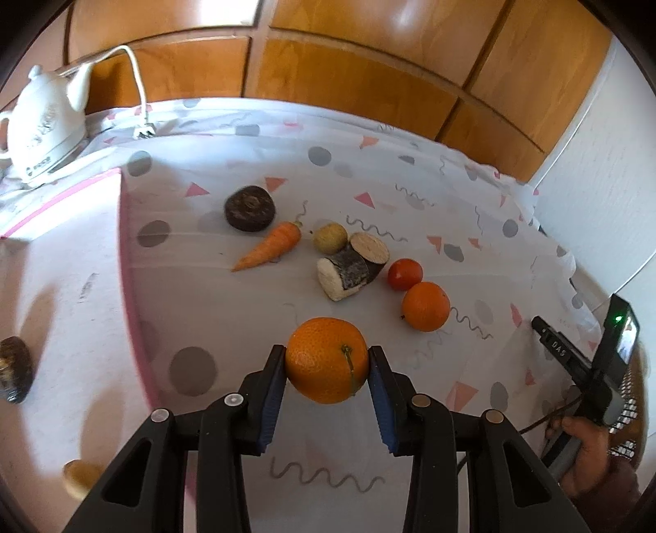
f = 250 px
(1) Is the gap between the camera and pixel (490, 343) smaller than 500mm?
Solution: yes
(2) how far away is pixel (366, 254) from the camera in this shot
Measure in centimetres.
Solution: Roughly 18.6cm from the viewpoint.
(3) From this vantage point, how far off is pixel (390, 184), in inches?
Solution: 12.3in.
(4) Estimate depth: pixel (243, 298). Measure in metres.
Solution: Estimated at 0.166m.
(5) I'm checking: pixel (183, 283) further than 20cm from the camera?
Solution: no
